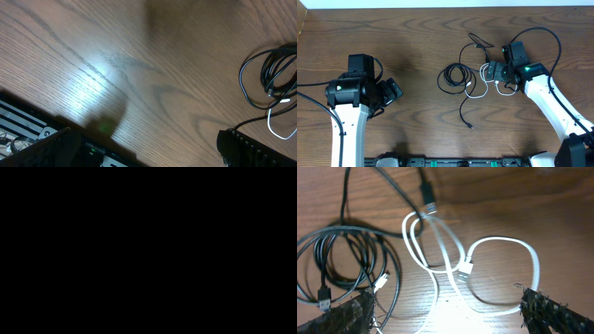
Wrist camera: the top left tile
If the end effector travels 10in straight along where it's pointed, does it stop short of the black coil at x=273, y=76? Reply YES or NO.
NO
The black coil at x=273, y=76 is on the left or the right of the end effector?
right
